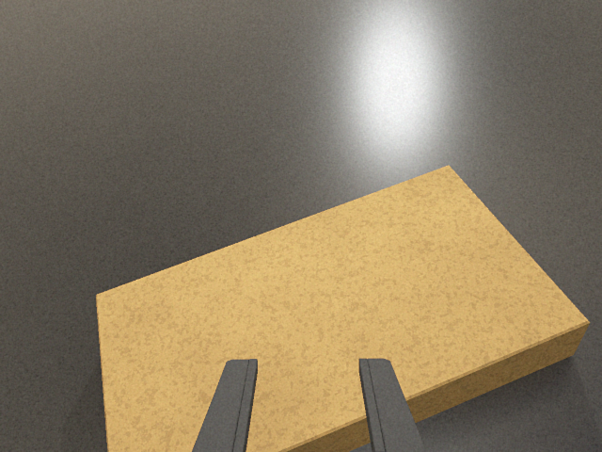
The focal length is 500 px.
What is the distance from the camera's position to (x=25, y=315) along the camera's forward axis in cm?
26.6

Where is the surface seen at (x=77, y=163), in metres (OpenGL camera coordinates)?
(-0.155, 0.043, -0.350)

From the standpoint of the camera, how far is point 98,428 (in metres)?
0.22

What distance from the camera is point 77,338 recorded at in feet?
0.82

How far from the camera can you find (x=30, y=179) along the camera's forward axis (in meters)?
0.35

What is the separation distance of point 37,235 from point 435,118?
0.849ft

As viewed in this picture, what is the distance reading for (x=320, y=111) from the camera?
347mm

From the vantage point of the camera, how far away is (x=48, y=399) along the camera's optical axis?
0.758ft

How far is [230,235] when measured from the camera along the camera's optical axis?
0.28 meters

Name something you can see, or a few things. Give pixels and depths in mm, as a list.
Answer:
- box (328, 312): 208 mm

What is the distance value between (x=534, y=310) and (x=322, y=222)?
99mm

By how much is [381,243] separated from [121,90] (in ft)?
0.92

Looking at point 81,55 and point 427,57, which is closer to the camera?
point 427,57

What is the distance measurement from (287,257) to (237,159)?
0.383 ft

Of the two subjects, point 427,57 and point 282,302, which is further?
point 427,57

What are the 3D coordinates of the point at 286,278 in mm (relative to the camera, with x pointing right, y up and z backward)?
(-6, -23, -223)

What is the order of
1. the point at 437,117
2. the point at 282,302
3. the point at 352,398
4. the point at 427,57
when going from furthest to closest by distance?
1. the point at 427,57
2. the point at 437,117
3. the point at 282,302
4. the point at 352,398

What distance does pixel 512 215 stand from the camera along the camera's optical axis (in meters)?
0.26
